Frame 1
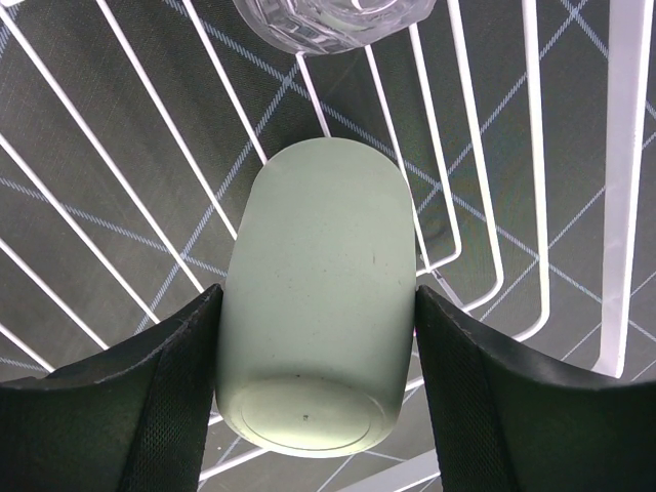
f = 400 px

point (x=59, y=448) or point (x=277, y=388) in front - Point (x=59, y=448)
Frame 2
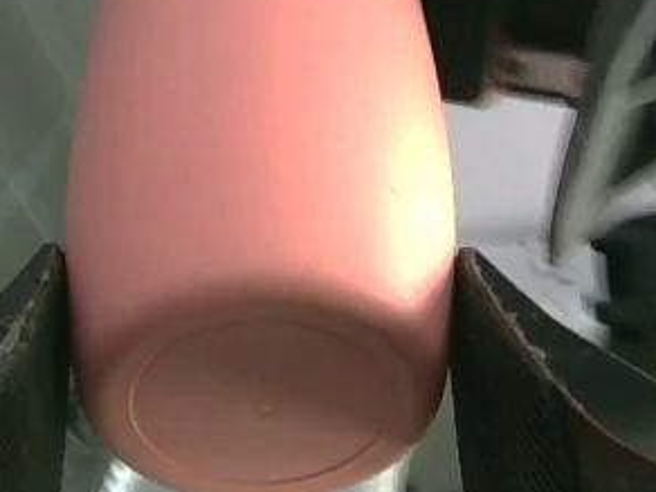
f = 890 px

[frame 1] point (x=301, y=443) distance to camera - 127 mm
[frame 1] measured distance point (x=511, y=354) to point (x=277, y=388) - 59 mm
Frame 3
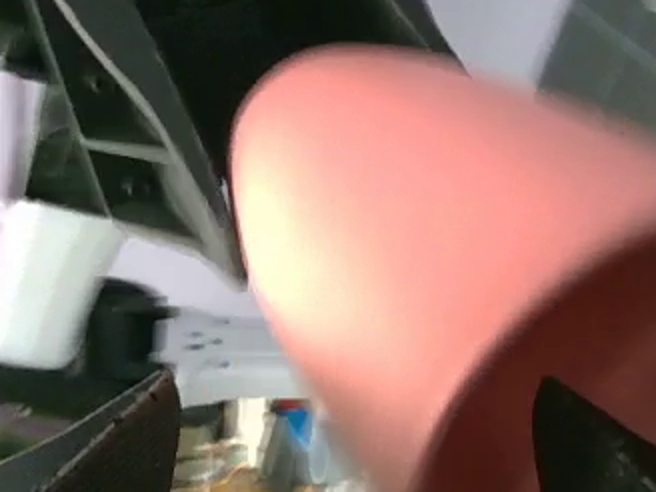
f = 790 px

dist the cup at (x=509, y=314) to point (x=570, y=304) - 65 mm
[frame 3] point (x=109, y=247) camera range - 418 mm
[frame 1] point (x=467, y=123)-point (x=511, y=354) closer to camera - Point (x=511, y=354)
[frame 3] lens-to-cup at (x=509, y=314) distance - 93 mm
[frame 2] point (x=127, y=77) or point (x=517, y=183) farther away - Point (x=517, y=183)
